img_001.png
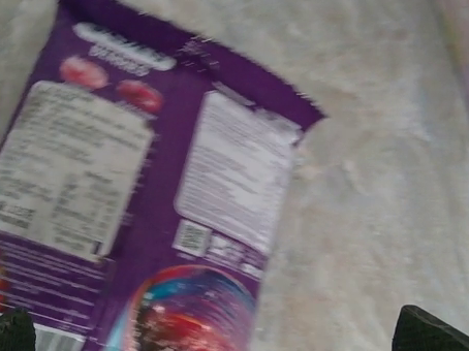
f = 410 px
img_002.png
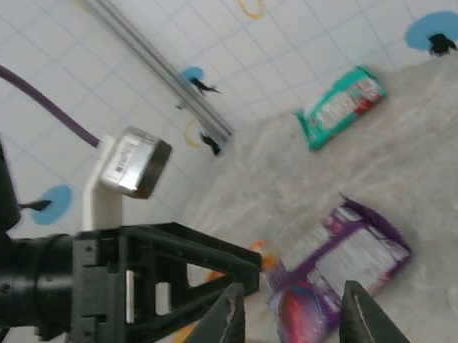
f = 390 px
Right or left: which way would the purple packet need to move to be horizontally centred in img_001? Right
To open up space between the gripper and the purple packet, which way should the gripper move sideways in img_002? Left
